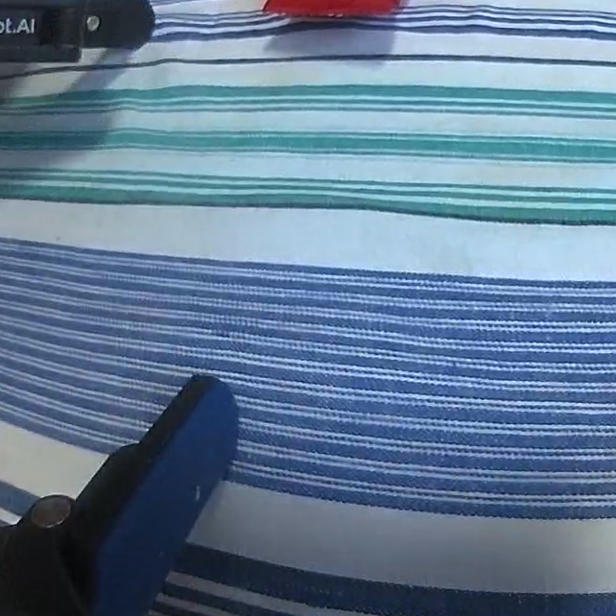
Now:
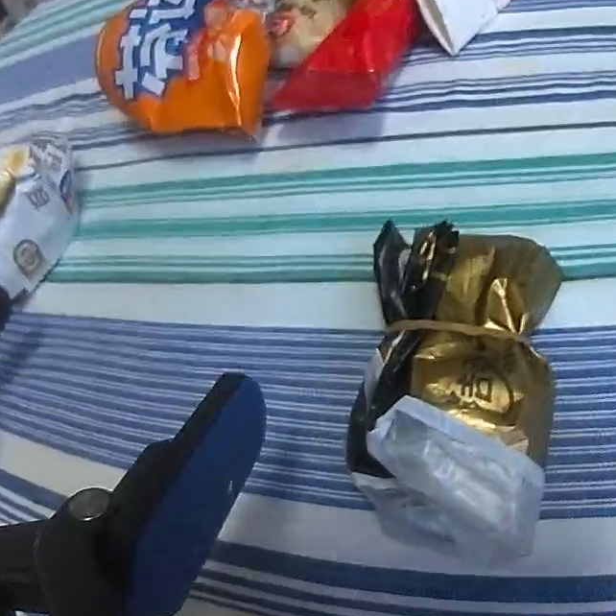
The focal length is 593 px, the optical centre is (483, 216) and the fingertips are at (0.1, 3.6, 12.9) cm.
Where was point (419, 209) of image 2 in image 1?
[433, 134]
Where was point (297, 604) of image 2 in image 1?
out of view
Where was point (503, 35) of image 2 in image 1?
out of view
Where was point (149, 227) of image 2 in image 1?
[100, 138]
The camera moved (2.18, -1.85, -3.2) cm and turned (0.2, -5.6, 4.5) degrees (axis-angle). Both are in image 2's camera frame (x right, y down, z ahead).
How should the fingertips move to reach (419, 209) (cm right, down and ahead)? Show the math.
Match in image 1: (433, 134)
Lens distortion: small
With the camera's turn undone = (433, 134) rotated by (-0.2, 5.6, -4.5) degrees = (485, 138)
Disparity in y = 138 - 209 = -71 px
Pixels from centre = 138 - 216 = -78 px
Depth = (focal length * move down - pixels from centre * move ahead) / disparity = (593 * (-1.85) - (-78) * (-3.2)) / (-71) = (-1097.05 - 249.6) / (-71) = -1346.65 / (-71) = 19.0 cm
Right of the camera = (x - centre x) * depth / focal length = (419 - 483) * 19.0 / 593 = -2.1 cm
Down from the camera = (y - centre y) * depth / focal length = (209 - 216) * 19.0 / 593 = -0.2 cm
Offset = (right, down, depth) - fingertips = (-2.1, -0.2, 19.0) - (0.1, 3.6, 12.9) = (-2.2, -3.8, 6.1) cm
Would the fingertips close on that exact spot? no
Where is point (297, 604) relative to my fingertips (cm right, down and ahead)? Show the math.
Match in image 1: out of view, so can't triangulate
Depth by eye: about 12.1 cm
Right of the camera: about -4.7 cm
Down from the camera: about 9.8 cm
Offset = (right, down, depth) - fingertips = (-4.7, 9.8, 12.1) - (0.1, 3.6, 12.9) = (-4.8, 6.2, -0.8) cm
Would the fingertips close on that exact spot? no
